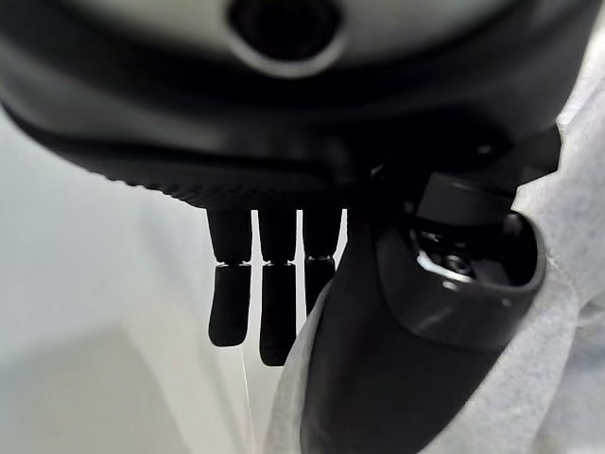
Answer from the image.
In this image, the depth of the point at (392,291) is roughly 64 millimeters.
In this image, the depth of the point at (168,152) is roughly 60 millimeters.
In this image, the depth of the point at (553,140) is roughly 67 millimeters.
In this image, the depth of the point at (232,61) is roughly 48 millimeters.
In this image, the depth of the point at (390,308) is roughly 65 millimeters.
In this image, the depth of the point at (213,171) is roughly 65 millimeters.
